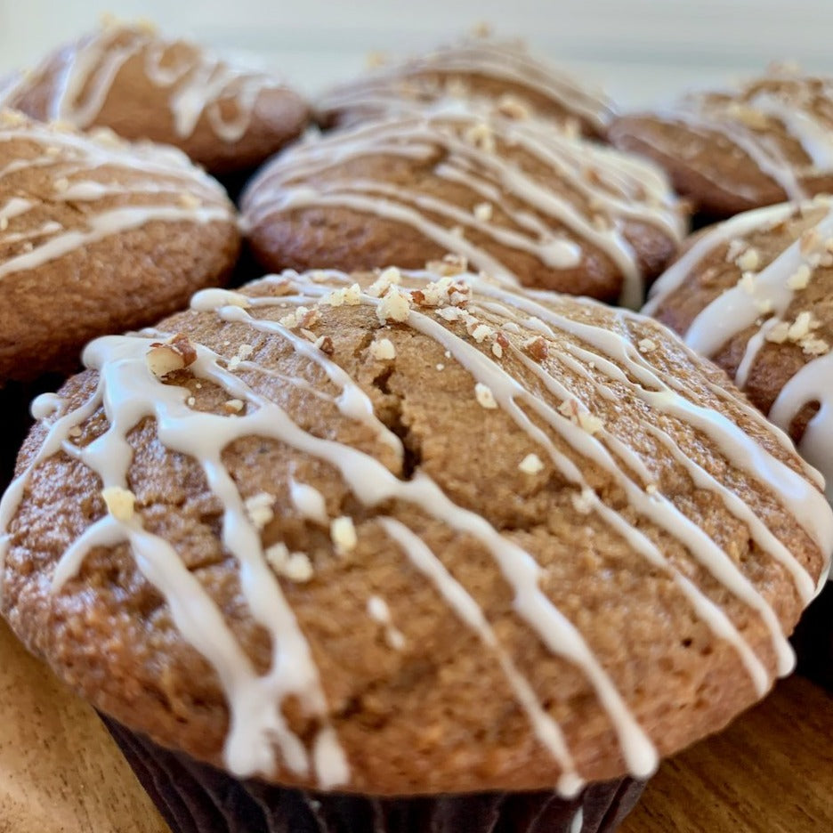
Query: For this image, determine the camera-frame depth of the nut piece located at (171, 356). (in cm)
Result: 16.6 centimetres
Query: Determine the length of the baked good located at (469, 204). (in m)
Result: 0.069 metres
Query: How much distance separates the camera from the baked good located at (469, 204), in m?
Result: 0.218 metres
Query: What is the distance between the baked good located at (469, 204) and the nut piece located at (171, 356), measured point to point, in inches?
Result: 2.7 inches
